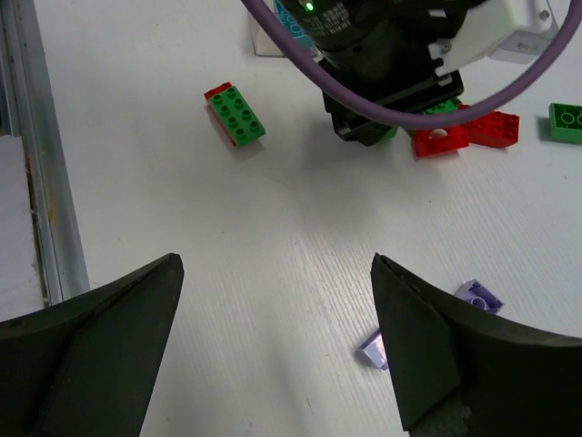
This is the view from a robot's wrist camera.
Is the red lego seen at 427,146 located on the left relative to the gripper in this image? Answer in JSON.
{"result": false}
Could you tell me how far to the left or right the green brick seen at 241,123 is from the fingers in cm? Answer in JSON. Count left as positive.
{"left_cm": 4.5}
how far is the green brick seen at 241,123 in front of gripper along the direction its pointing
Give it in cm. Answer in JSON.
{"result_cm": 22.2}
